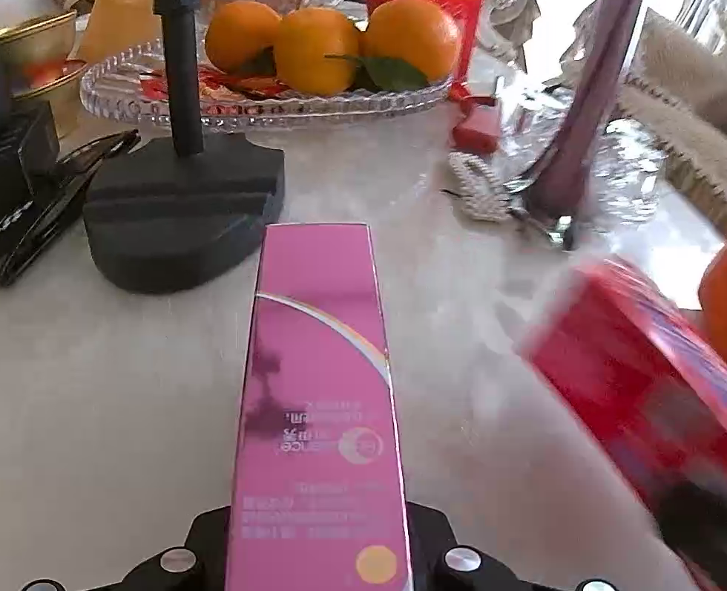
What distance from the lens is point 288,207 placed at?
0.227m

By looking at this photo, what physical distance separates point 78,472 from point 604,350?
155 mm

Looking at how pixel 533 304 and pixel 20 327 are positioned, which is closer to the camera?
pixel 20 327

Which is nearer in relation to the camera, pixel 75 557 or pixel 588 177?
pixel 75 557

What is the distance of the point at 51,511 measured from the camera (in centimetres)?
10.2

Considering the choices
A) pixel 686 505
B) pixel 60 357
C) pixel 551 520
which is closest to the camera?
pixel 686 505

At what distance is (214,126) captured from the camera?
0.242 m

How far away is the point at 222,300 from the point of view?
0.176 meters

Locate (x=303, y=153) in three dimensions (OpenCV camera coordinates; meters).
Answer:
(-0.036, -0.089, 0.272)

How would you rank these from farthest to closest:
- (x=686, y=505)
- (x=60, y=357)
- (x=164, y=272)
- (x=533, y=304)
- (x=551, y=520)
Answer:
(x=533, y=304) → (x=164, y=272) → (x=60, y=357) → (x=551, y=520) → (x=686, y=505)

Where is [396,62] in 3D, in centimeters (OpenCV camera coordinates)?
(2.5, -15.7, 27.9)

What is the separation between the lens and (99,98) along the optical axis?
9.77 inches

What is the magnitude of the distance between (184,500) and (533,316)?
0.156m

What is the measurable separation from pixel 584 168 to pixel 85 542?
0.265m

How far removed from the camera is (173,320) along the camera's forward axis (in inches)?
6.52

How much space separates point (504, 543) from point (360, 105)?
0.250m

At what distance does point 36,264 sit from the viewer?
180 mm

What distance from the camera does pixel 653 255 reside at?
0.260 m

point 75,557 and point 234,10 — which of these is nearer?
point 75,557

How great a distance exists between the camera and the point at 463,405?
15.2 centimetres

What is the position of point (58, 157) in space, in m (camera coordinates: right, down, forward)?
(-0.196, -0.101, 0.244)

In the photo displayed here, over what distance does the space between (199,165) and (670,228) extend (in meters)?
0.339

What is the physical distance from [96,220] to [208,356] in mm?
88
